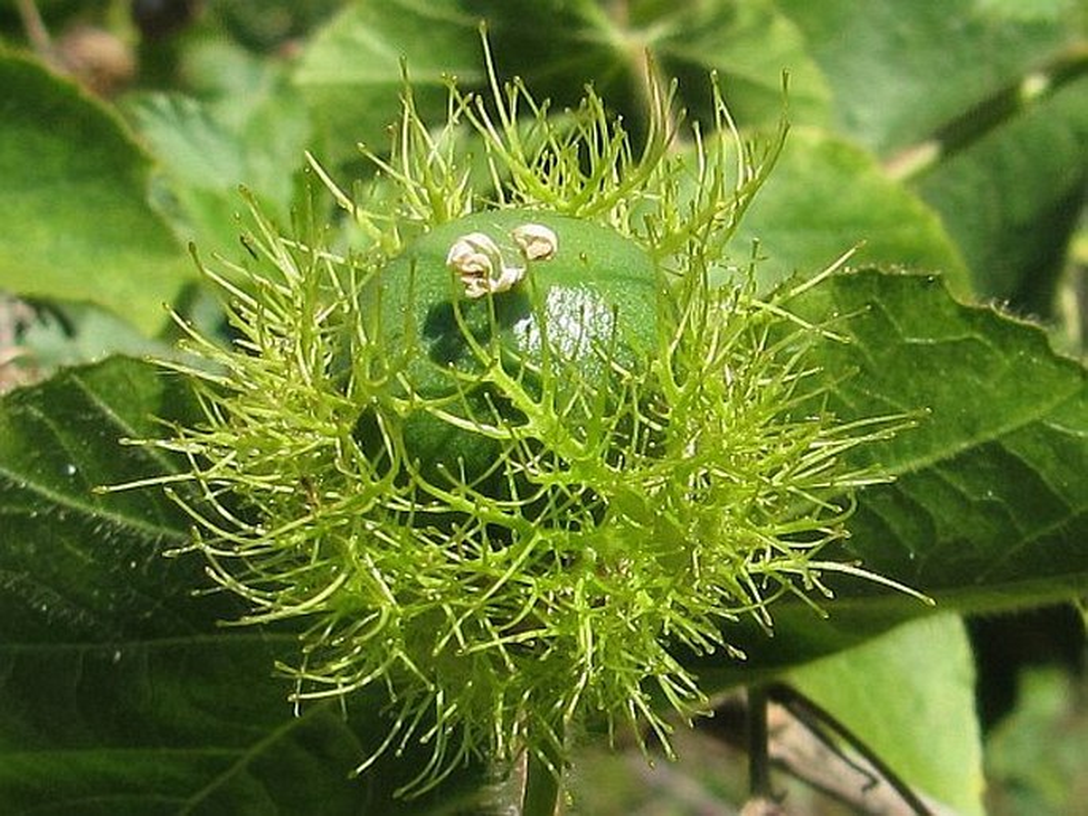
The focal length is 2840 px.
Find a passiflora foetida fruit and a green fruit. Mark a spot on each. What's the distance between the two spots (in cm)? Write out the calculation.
Passiflora foetida fruit: at (516, 432), depth ~ 15.8 cm
Green fruit: at (507, 327), depth ~ 16.1 cm
Gap in the image plane ~ 0.6 cm
Depth gap = 16.1 - 15.8 = 0.3 cm
Straight-line distance = sqrt(gap in the image plane**2 + depth gap**2) = sqrt(0.6**2 + 0.3**2) = 0.7 cm
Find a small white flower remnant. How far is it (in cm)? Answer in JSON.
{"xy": [491, 262], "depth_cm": 15.8}
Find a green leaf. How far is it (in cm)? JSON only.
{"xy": [942, 467], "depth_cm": 17.9}
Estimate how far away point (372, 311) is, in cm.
16.1
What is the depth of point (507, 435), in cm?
15.7
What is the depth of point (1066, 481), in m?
0.177
